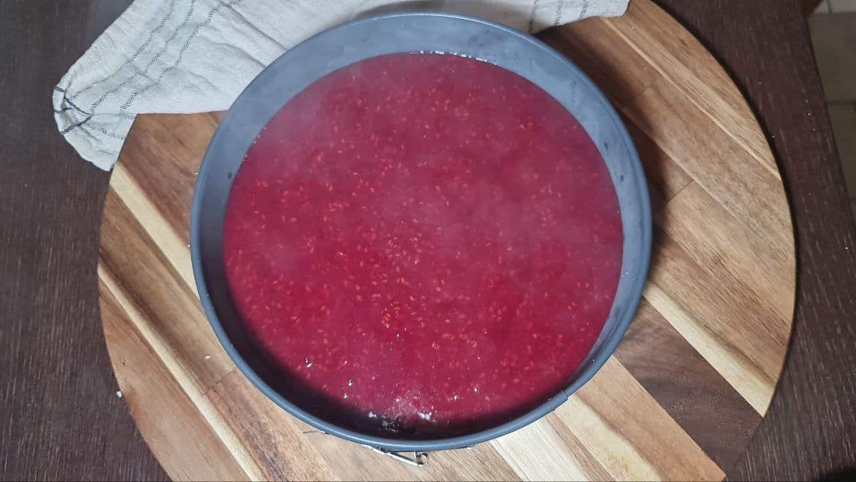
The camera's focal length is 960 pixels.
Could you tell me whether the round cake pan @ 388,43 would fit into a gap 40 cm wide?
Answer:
Yes
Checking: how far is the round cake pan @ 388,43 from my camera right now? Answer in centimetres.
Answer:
57.8 cm
